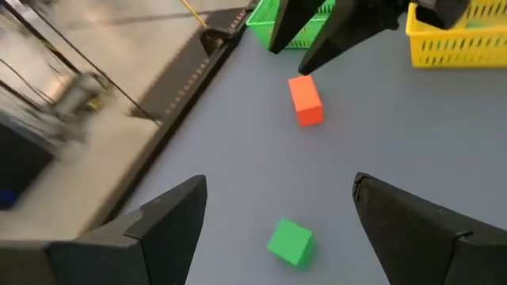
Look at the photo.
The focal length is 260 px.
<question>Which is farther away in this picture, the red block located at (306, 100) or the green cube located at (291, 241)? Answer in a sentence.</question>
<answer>Depth comparison of the red block located at (306, 100) and the green cube located at (291, 241): the farther is the red block.</answer>
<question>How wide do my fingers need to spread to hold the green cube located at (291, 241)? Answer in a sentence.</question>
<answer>The breadth of the green cube located at (291, 241) is about 0.037 metres.</answer>
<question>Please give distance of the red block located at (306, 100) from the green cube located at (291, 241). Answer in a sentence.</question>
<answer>The Euclidean distance from the red block located at (306, 100) to the green cube located at (291, 241) measures 0.165 metres.</answer>
